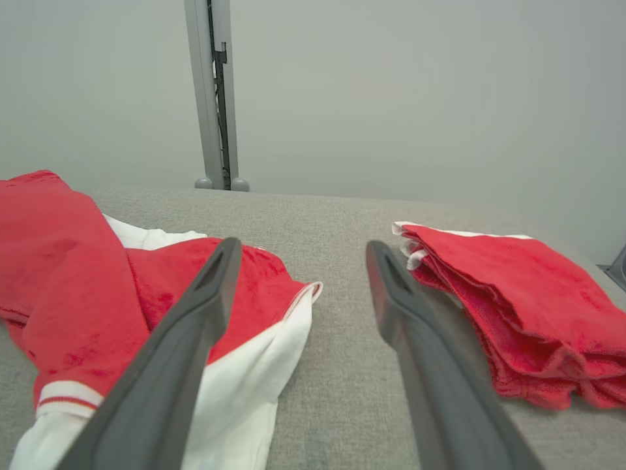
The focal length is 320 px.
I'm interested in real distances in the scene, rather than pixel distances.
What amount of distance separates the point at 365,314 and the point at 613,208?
2.774 feet

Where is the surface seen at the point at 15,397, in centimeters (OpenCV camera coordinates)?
(-15.8, 8.7, 16.0)

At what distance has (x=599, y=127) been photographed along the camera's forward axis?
0.64 meters

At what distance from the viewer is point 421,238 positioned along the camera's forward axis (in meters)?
0.25

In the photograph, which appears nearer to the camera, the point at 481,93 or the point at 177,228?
the point at 177,228

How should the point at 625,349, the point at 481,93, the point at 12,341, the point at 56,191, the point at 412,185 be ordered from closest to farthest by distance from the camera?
the point at 625,349 → the point at 12,341 → the point at 56,191 → the point at 481,93 → the point at 412,185

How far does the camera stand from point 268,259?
0.802ft

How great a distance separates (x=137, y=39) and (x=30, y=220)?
1.578 ft

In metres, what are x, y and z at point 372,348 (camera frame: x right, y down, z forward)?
(0.038, 0.073, 0.207)

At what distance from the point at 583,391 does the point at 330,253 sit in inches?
7.53

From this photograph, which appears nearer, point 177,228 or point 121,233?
point 121,233

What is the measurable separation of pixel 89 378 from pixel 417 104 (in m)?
0.65

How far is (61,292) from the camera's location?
160 mm

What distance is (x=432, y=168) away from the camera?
0.68 m

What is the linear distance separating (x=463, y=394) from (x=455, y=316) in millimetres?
192

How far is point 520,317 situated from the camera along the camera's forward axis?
0.16 m

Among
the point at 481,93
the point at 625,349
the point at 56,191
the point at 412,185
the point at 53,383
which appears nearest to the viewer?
the point at 53,383

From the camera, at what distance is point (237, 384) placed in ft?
0.49

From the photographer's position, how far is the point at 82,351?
0.15 metres

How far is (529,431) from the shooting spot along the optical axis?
172 mm

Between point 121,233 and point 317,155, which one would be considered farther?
point 317,155

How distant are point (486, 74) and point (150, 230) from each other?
626mm

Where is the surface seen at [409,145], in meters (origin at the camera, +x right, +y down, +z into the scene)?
(0.199, -0.186, 0.657)
